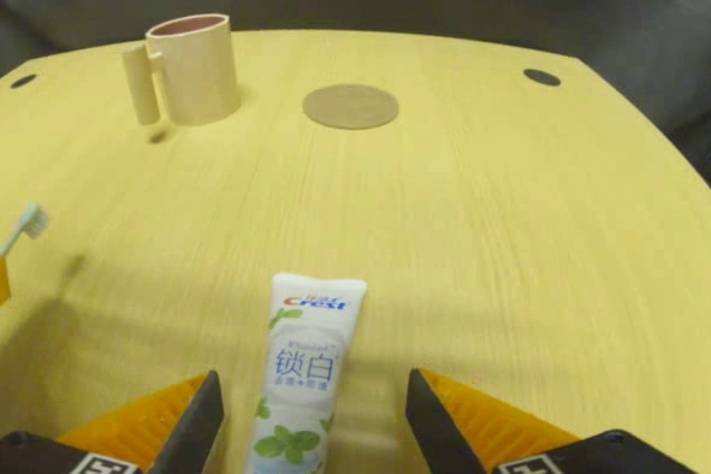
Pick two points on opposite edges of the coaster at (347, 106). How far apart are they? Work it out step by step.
Real span: about 8.9 cm
Edge pixels: (303, 107), (398, 107)
Span in the image = 398 - 303 = 95 px
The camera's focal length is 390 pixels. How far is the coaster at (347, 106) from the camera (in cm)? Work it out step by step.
Depth = focal length * real span / span in the image = 390 * 8.9 / 95 = 36.5 cm
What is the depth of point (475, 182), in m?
0.263
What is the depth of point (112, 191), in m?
0.265
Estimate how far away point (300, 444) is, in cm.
12.5
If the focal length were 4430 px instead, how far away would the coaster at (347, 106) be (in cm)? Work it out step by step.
Depth = focal length * real span / span in the image = 4430 * 8.9 / 95 = 415.0 cm
